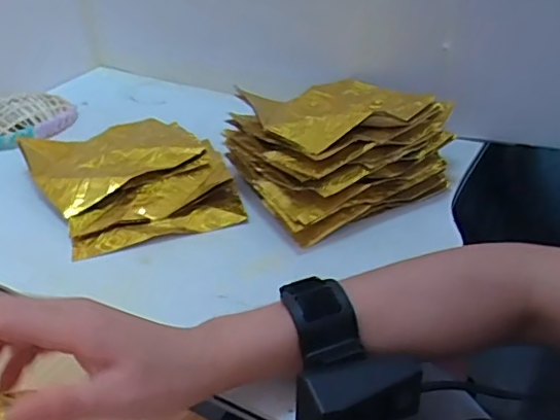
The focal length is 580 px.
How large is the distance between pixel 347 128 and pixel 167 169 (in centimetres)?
18.2

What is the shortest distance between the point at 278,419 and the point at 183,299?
0.416 feet

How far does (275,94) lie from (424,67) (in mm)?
232

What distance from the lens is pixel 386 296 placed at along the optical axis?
1.130ft

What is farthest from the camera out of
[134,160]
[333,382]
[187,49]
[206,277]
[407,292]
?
[187,49]

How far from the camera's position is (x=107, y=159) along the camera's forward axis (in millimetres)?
577

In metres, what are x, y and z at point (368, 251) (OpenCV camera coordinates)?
(0.071, 0.034, 0.469)

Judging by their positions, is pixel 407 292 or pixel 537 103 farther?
pixel 537 103

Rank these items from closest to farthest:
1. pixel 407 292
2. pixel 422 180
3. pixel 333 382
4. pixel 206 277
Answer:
pixel 333 382
pixel 407 292
pixel 206 277
pixel 422 180

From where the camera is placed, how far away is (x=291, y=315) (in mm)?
332

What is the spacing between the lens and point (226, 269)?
0.448 m

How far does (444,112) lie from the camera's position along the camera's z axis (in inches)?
20.86

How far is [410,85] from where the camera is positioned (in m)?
0.618

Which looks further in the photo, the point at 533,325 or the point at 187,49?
the point at 187,49

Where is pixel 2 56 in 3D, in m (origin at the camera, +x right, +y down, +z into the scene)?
(-0.367, -0.203, 0.764)

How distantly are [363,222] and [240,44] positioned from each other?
0.303 metres

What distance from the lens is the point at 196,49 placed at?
28.66 inches

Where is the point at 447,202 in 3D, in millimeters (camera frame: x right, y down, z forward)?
(146, -7, 506)

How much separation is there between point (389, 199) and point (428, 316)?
0.163 meters

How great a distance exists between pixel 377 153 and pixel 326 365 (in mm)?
223

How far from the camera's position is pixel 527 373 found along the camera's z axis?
39.2 centimetres

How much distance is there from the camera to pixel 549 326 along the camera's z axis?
351 mm

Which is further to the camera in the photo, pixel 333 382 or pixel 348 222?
pixel 348 222
